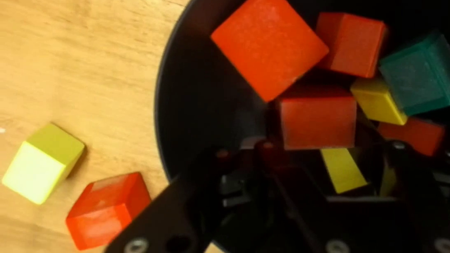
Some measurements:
### Bucketing x into two bins where bin 0 is the left half, which does the yellow block seen at <50, 151> fall in, column 0 or column 1?
column 0

### After turning this image a quarter turn counterclockwise, is the red block seen at <352, 33> below or above the orange block seen at <266, 39>?
above

### If the red block seen at <352, 33> shifted slightly right in the frame, would the horizontal distance between the red block seen at <352, 33> and the orange block seen at <266, 39> shrink?
no

### In pixel coordinates with the origin at the top-left and y increasing downward, which has the smaller y value: the orange block seen at <266, 39> or the yellow block seen at <50, 151>?
the orange block

